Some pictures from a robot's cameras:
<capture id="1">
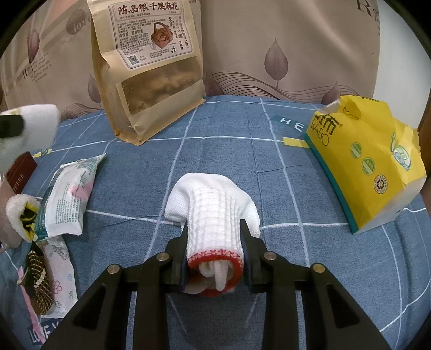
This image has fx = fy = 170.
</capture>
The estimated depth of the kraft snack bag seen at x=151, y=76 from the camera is 17.8 cm.
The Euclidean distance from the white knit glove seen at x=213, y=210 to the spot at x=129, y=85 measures 18.2 cm.
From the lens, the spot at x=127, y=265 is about 10.9 cm away.
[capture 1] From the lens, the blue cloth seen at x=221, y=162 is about 18.3 cm away.
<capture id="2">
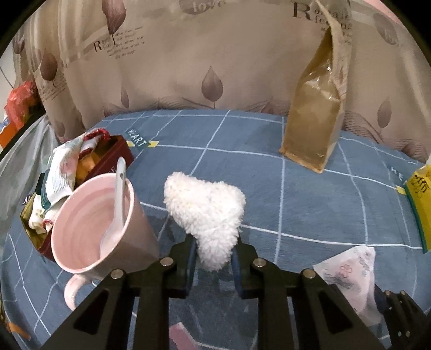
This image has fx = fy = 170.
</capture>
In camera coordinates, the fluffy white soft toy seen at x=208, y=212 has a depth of 9.6 cm.
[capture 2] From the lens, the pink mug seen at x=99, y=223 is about 14.8 cm away.
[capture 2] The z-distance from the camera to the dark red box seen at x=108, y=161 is 21.8 cm.
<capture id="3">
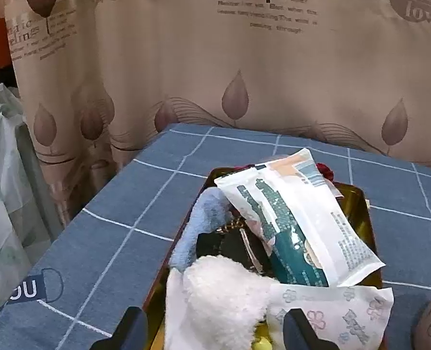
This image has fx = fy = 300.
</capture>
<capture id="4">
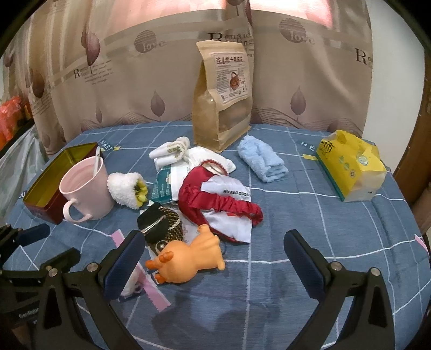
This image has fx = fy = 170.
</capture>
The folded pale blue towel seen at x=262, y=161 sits 28.9 cm from the camera.
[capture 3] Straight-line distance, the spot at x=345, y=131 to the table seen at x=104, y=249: 42.9 cm.
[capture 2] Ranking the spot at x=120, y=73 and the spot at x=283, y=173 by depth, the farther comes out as the spot at x=120, y=73.
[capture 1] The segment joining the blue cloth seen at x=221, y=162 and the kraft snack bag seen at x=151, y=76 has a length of 15.3 cm.
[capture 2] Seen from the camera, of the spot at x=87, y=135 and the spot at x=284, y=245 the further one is the spot at x=87, y=135.
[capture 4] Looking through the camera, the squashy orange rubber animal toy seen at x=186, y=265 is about 14.9 cm away.
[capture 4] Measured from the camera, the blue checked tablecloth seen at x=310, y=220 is 22.5 cm away.
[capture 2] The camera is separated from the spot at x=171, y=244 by 16.5 cm.
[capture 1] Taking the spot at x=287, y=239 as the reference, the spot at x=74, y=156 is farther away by 9.1 cm.
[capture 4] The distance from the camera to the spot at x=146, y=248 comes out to 20.3 cm.
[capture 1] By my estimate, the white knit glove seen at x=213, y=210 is 9.5 cm from the camera.
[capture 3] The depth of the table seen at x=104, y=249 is 29.9 cm.
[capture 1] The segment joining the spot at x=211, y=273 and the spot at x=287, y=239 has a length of 7.8 cm.
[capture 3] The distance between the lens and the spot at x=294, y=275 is 19.8 cm.
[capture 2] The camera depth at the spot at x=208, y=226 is 9.5 cm.
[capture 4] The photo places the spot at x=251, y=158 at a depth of 31.0 cm.
